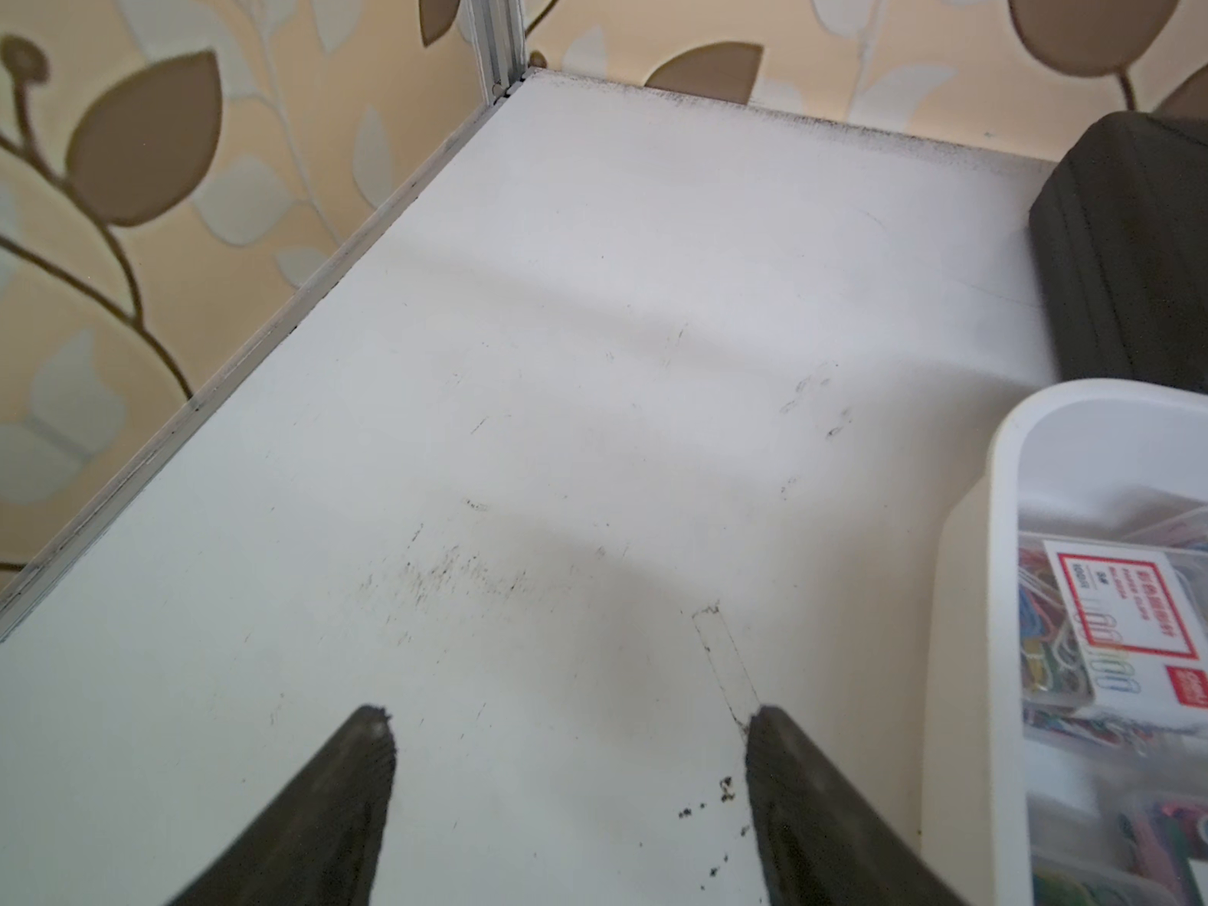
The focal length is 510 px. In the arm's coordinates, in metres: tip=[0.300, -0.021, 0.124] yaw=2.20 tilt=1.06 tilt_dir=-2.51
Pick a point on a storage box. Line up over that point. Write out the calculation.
Storage box: at (983, 545)
Going straight down, the gripper lands at: (575, 775)
Offset right in the picture ≈ 0.127 m
Offset up in the picture ≈ 0.052 m
Picture right, in the arm's axes = (cos(yaw), sin(yaw)) = (cos(2.20), sin(2.20)) = (-0.589, 0.808)
Picture up, in the arm's axes = (-sin(yaw), cos(yaw)) = (-0.808, -0.589)
Move = offset right * picture right + offset up * picture up = 0.127 * (-0.589, 0.808) + 0.052 * (-0.808, -0.589) = (-0.117, 0.072) m
New position = tip + move = (0.300, -0.021) + (-0.117, 0.072) = (0.183, 0.051) m
Length of the move = sqrt((-0.117)^2 + 0.072^2) = 0.137 m
Lined up before the move (within 0.02 m)? 0.137 >= 0.02, so no
